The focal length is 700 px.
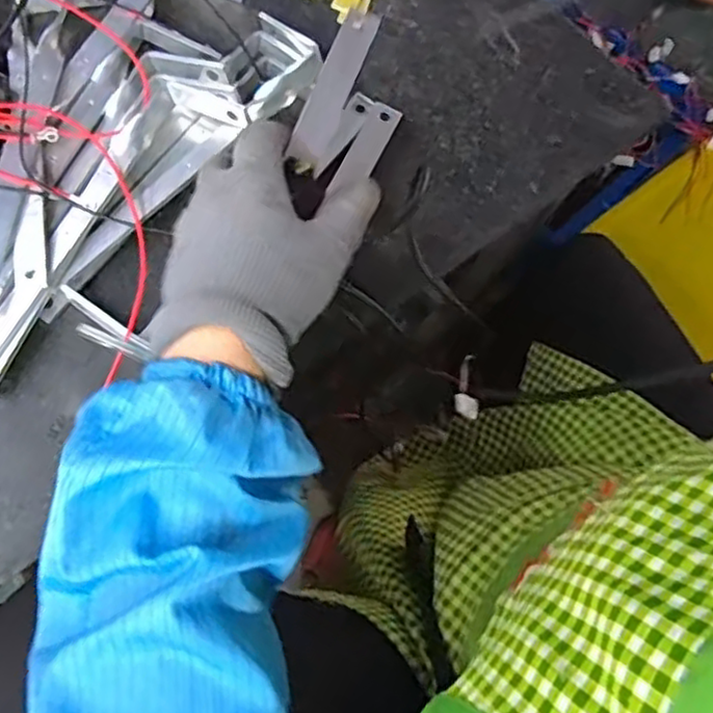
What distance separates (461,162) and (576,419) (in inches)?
10.45

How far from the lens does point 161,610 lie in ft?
0.830

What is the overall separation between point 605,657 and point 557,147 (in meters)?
0.376

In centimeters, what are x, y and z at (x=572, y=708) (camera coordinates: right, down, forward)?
(6.5, 10.8, 23.9)

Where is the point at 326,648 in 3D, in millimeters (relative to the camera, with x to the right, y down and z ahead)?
(-21, 180, 456)

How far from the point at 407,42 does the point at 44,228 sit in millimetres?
306

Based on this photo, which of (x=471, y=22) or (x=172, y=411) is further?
(x=471, y=22)

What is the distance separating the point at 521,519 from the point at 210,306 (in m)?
0.297

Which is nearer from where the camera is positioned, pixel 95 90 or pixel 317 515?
pixel 95 90

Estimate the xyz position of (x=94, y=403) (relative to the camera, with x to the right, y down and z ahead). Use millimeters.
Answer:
(-107, 19, 277)

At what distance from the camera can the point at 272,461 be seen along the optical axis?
0.276 m

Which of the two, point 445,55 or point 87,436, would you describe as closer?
point 87,436

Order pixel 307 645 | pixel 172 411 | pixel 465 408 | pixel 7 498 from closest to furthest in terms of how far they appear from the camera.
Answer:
pixel 172 411, pixel 7 498, pixel 307 645, pixel 465 408

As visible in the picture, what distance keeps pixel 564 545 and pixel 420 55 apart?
37.4 centimetres

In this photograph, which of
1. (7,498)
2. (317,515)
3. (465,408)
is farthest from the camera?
(317,515)

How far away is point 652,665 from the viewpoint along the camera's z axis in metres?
0.221

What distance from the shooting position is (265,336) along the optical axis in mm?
284

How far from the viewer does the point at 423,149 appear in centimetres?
50.0

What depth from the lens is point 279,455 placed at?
0.279 meters

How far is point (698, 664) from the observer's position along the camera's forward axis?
21.0 cm

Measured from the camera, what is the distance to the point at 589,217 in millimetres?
1149

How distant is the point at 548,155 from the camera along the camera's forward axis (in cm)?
51.4

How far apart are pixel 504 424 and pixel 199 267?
457mm
